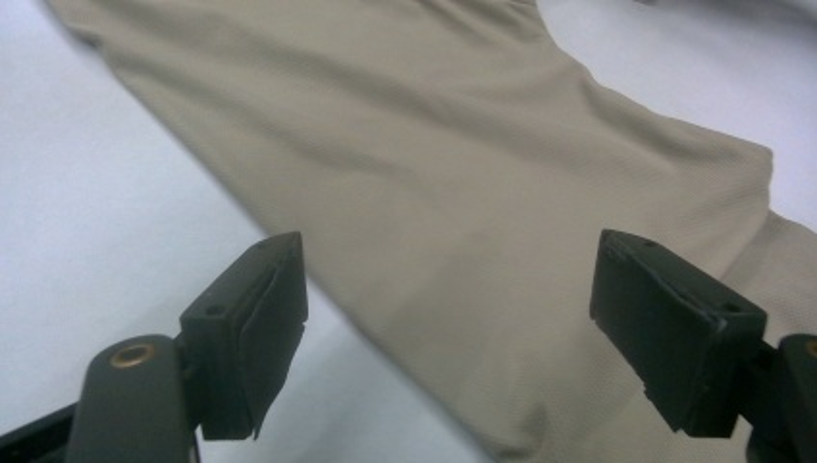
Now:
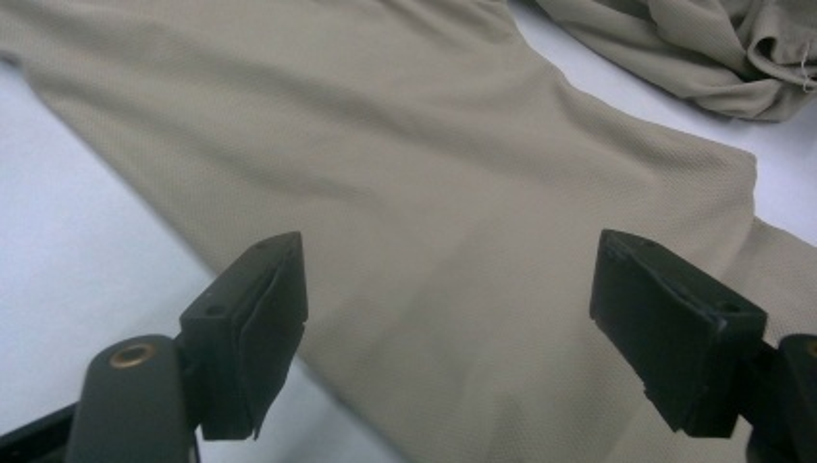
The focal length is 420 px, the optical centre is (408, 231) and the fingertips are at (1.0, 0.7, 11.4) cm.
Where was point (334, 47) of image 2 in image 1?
[377, 41]
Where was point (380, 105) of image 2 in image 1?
[418, 94]
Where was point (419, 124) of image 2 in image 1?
[453, 112]
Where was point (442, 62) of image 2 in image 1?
[475, 58]
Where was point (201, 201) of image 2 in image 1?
[254, 169]
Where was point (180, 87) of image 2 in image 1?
[238, 70]
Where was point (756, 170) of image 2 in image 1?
[772, 164]
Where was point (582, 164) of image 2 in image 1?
[605, 155]
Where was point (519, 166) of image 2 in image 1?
[545, 154]
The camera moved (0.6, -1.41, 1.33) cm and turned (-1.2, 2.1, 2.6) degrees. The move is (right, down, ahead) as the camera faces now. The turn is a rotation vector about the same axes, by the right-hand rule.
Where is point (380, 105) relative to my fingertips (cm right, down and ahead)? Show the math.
Match in image 1: (418, 94)
Lens distortion: small
With the camera's turn undone = (418, 94) rotated by (1.2, -2.1, -2.6) degrees = (396, 84)
Disparity in y = 84 - 105 = -21 px
Pixels from centre = 84 - 231 = -147 px
Depth = (focal length * move down - pixels from centre * move ahead) / disparity = (420 * (-1.41) - (-147) * 1.33) / (-21) = (-592.2 - (-195.51)) / (-21) = -396.69 / (-21) = 18.9 cm
Right of the camera = (x - centre x) * depth / focal length = (380 - 408) * 18.9 / 420 = -1.3 cm
Down from the camera = (y - centre y) * depth / focal length = (105 - 231) * 18.9 / 420 = -5.7 cm
Offset = (right, down, depth) - fingertips = (-1.3, -5.7, 18.9) - (1.0, 0.7, 11.4) = (-2.3, -6.4, 7.5) cm
Is that point where the fingertips would close? no
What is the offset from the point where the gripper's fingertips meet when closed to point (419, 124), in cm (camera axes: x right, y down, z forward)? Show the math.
Match in image 1: (453, 112)
Lens distortion: small
With the camera's turn undone = (453, 112) rotated by (1.2, -2.1, -2.6) degrees = (432, 101)
Disparity in y = 101 - 124 = -23 px
Pixels from centre = 101 - 231 = -130 px
Depth = (focal length * move down - pixels from centre * move ahead) / disparity = (420 * (-1.41) - (-130) * 1.33) / (-23) = (-592.2 - (-172.9)) / (-23) = -419.3 / (-23) = 18.2 cm
Right of the camera = (x - centre x) * depth / focal length = (419 - 408) * 18.2 / 420 = 0.5 cm
Down from the camera = (y - centre y) * depth / focal length = (124 - 231) * 18.2 / 420 = -4.6 cm
Offset = (right, down, depth) - fingertips = (0.5, -4.6, 18.2) - (1.0, 0.7, 11.4) = (-0.5, -5.3, 6.8) cm
Is that point where the fingertips would close? no
